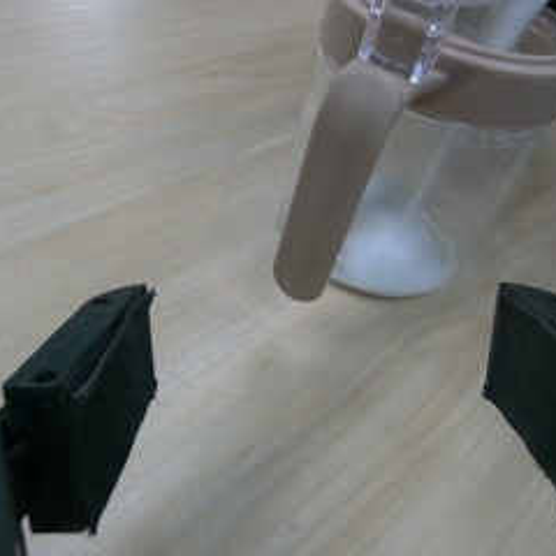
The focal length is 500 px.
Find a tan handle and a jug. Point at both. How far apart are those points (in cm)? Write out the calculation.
Tan handle: pixel (369, 96), depth ≈ 11.4 cm
Jug: pixel (432, 107), depth ≈ 13.0 cm
Offset across the image ≈ 1.9 cm
Depth offset = 13.0 − 11.4 = 1.6 cm
Distance = √(offset across the image² + depth offset²) = √(1.9² + 1.6²) = 2.5 cm
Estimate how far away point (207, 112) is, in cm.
26.0
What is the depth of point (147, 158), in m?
0.22
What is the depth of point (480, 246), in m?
0.23
